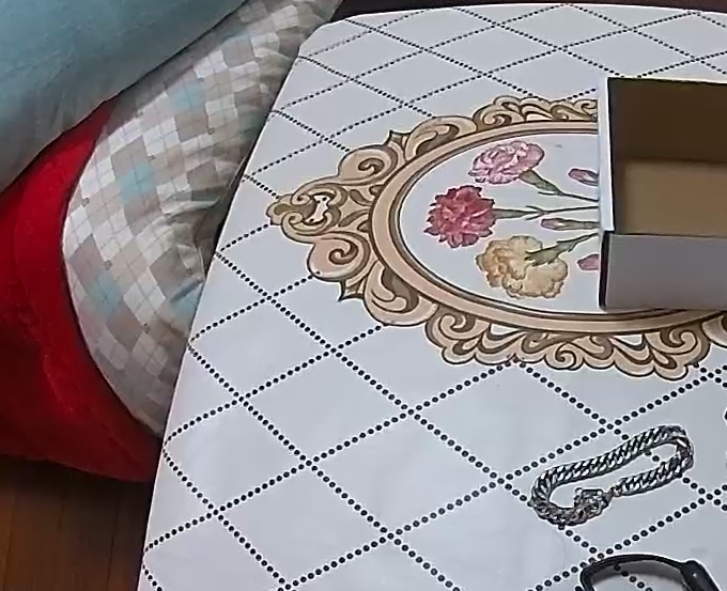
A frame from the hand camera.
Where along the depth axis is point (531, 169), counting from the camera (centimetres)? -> 41.0cm
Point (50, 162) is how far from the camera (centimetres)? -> 47.4cm
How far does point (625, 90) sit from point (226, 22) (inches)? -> 15.3in
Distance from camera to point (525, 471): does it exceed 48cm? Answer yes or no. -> no
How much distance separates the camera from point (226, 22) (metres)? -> 0.578m
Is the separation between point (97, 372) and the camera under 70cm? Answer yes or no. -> yes
